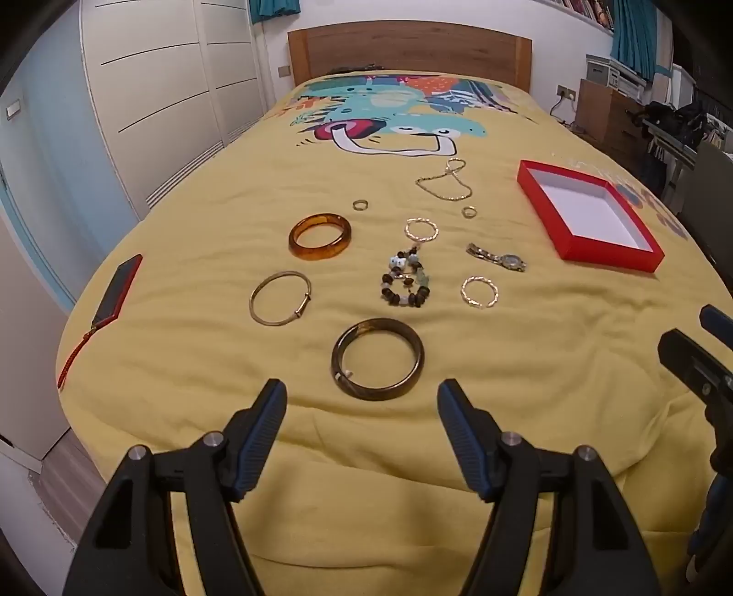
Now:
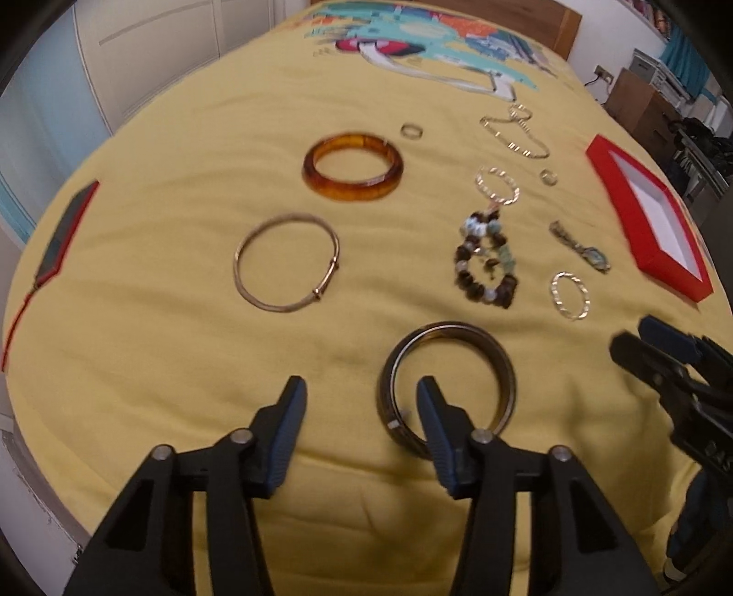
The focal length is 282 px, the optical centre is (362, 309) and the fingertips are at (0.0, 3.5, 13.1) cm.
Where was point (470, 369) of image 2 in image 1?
[394, 347]
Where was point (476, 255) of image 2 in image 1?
[398, 278]
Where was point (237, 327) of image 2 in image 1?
[250, 336]
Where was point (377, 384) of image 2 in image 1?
[331, 358]
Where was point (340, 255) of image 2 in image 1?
[311, 292]
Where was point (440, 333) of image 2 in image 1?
[370, 326]
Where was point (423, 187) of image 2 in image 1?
[365, 243]
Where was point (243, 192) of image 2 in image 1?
[250, 261]
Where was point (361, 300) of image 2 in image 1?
[323, 314]
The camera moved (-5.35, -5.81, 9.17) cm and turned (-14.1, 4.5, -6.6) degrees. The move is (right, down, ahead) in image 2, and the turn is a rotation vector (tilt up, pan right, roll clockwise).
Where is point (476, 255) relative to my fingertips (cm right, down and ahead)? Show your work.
Match in image 1: (398, 278)
Lens distortion: too large to triangulate
Depth by eye ~ 17.2 cm
Right of the camera ~ 7.5 cm
Down from the camera ~ -3.5 cm
Offset = (right, down, depth) - fingertips = (7.5, -3.5, 17.2) - (0.0, 3.5, 13.1) = (7.5, -7.0, 4.1) cm
Is that point where the fingertips would close? no
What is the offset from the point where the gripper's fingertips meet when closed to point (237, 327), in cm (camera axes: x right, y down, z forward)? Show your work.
Match in image 1: (250, 336)
Lens distortion: small
Corrected for the turn = (250, 336) rotated by (14.1, -4.5, 6.6) degrees = (223, 251)
Shift in y = 251 - 327 = -76 px
Pixels from centre = 251 - 309 = -58 px
Depth = (focal length * move down - pixels from centre * move ahead) / shift = (282 * (-5.81) - (-58) * 9.17) / (-76) = (-1638.42 - (-531.86)) / (-76) = -1106.56 / (-76) = 14.6 cm
Right of the camera ~ -7.0 cm
Down from the camera ~ 1.0 cm
Offset = (right, down, depth) - fingertips = (-7.0, 1.0, 14.6) - (0.0, 3.5, 13.1) = (-7.0, -2.5, 1.5) cm
Is that point where the fingertips would close? no
